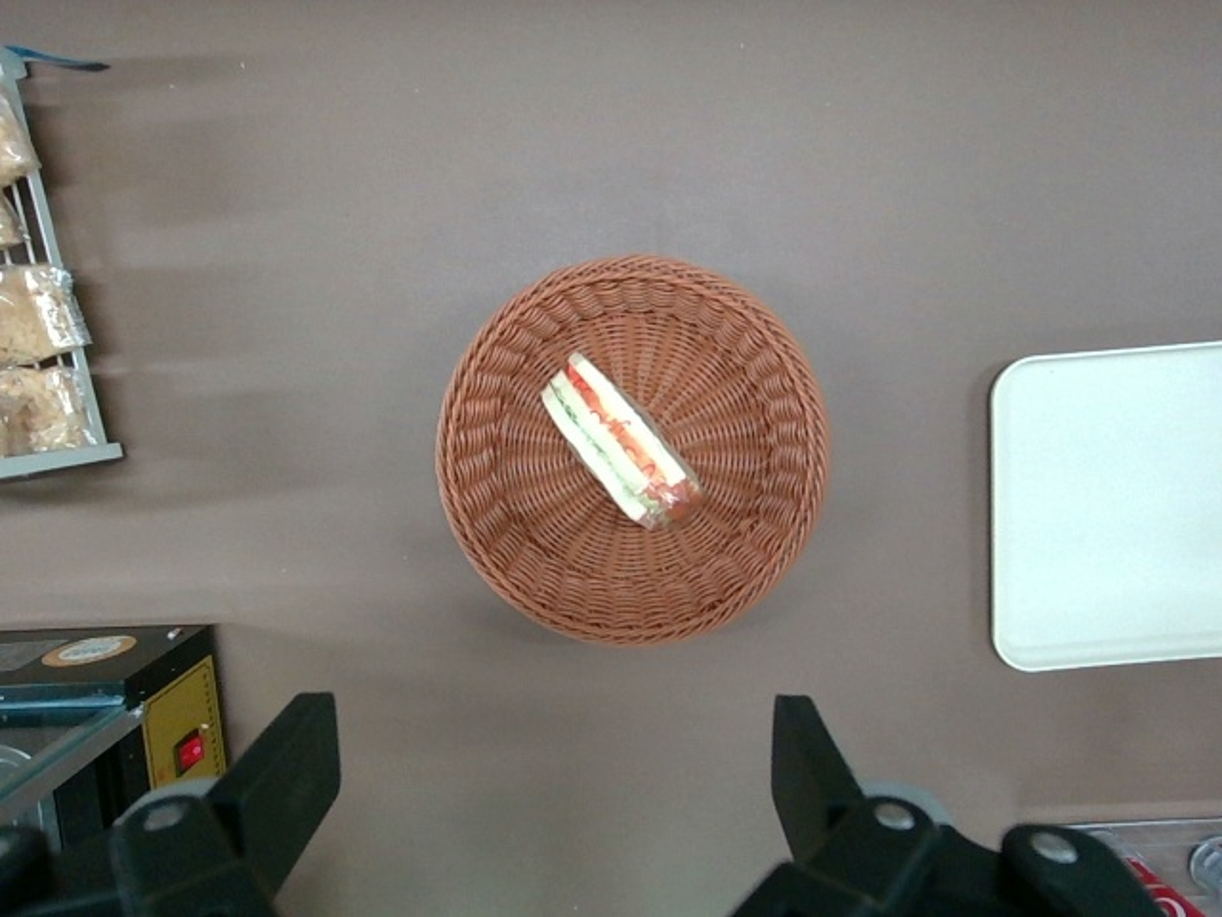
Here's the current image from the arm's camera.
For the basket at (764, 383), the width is 293 mm.
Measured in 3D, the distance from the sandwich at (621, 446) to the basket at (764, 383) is 142 mm.
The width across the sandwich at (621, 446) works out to 52 mm.
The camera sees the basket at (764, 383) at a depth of 574 mm.
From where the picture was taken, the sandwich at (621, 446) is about 501 mm away.
